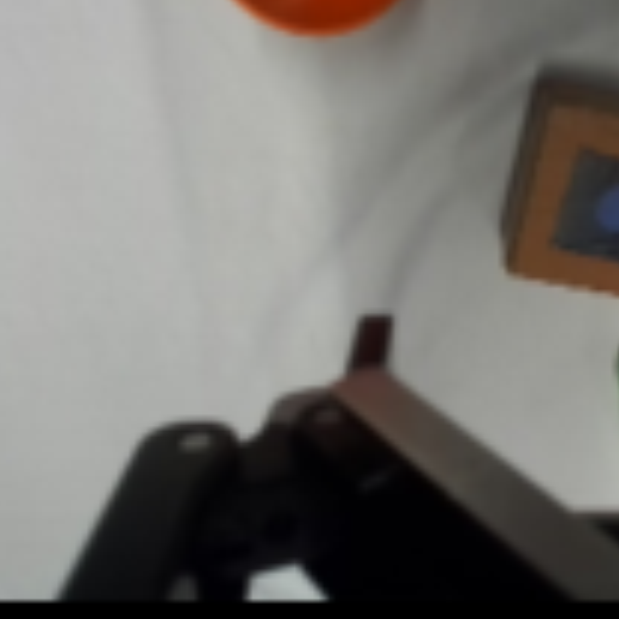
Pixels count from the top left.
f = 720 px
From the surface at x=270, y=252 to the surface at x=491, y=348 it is 5.2 in.
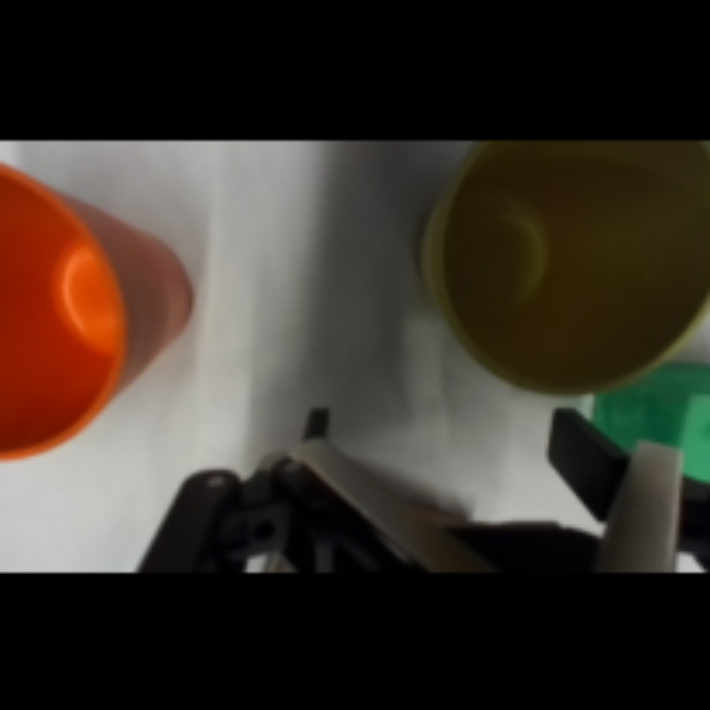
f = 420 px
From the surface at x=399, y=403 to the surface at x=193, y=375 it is 3.8 in.
